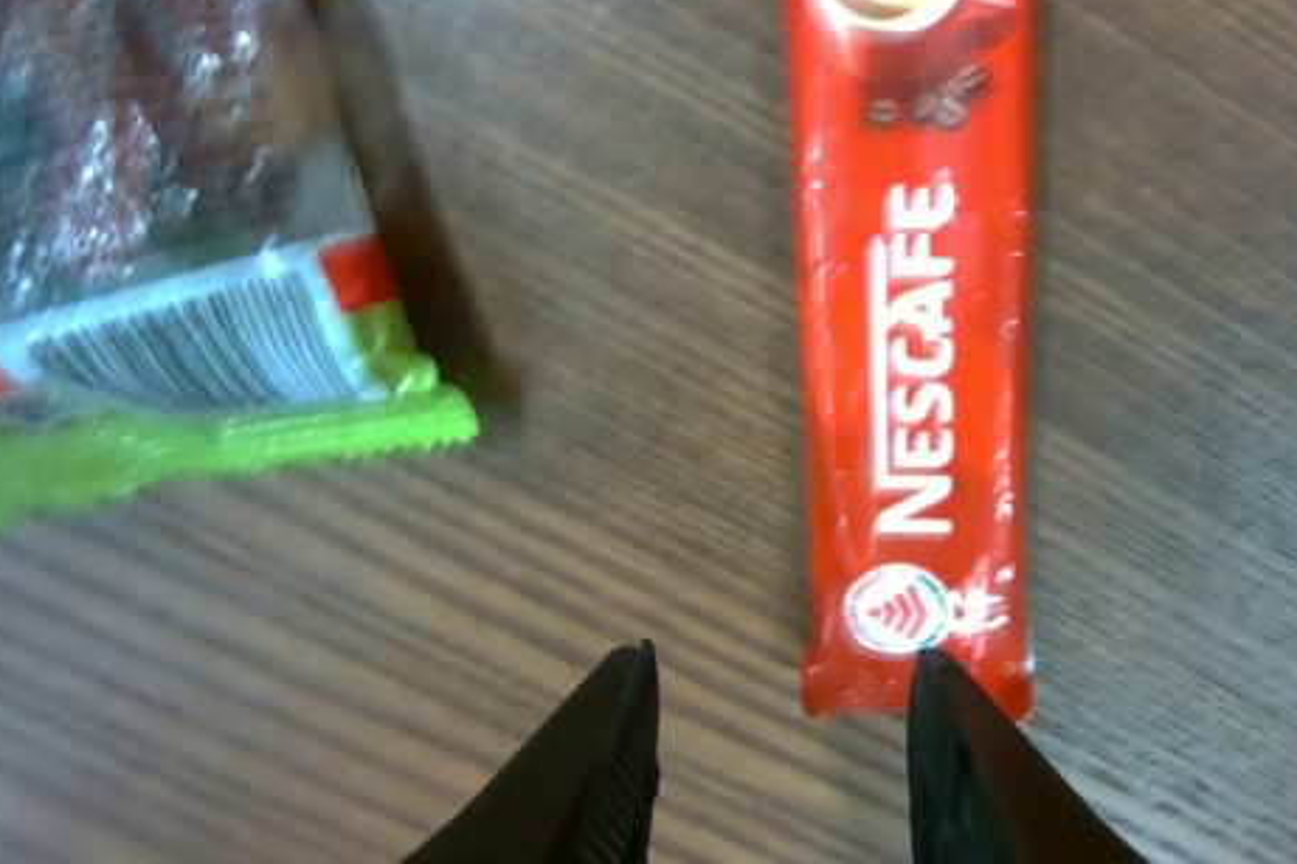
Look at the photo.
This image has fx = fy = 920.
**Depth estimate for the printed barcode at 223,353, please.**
10.8cm

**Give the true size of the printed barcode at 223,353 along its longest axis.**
3.3cm

